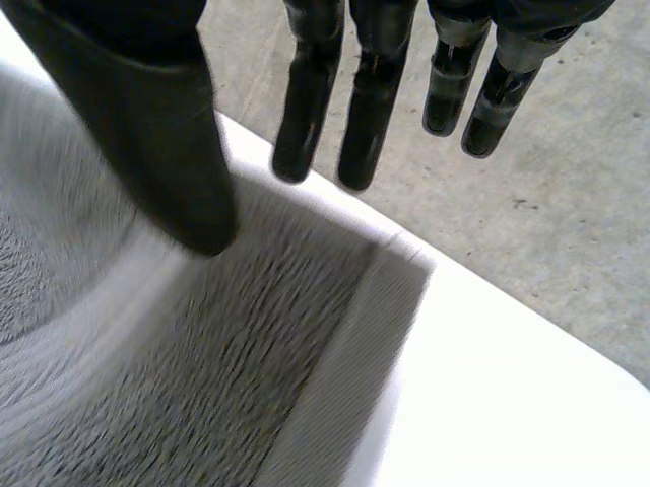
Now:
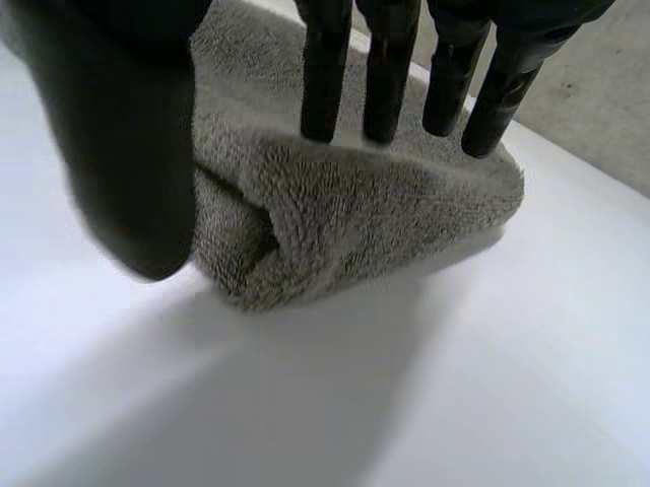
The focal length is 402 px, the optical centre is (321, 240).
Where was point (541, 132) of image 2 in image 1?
[353, 192]
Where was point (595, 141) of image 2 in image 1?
[404, 202]
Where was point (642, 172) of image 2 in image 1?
[449, 236]
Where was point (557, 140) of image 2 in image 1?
[368, 201]
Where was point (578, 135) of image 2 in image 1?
[388, 195]
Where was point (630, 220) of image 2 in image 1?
[429, 290]
